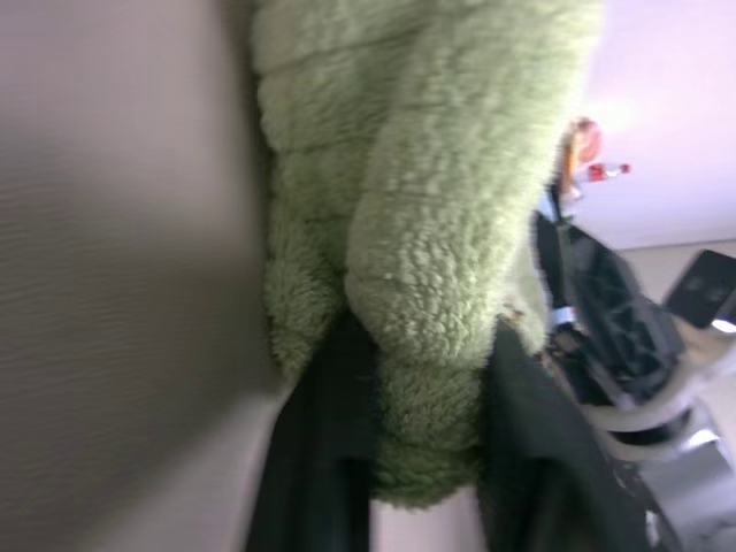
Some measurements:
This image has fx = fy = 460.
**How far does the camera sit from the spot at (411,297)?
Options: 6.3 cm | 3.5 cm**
6.3 cm

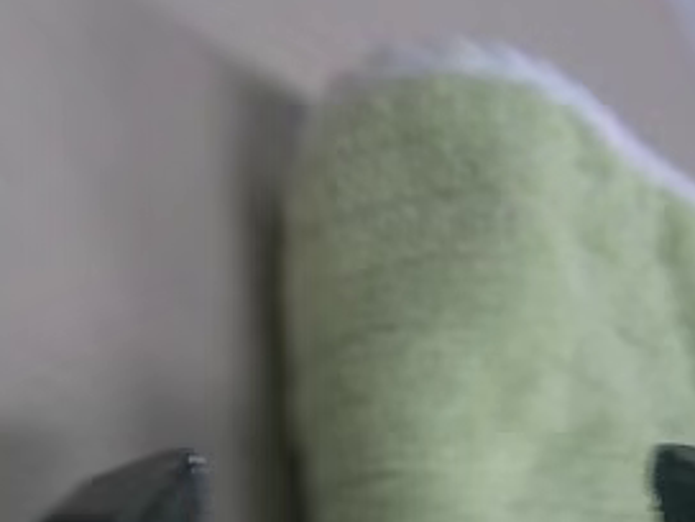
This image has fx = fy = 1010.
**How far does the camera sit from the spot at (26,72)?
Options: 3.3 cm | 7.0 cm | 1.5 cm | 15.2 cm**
15.2 cm

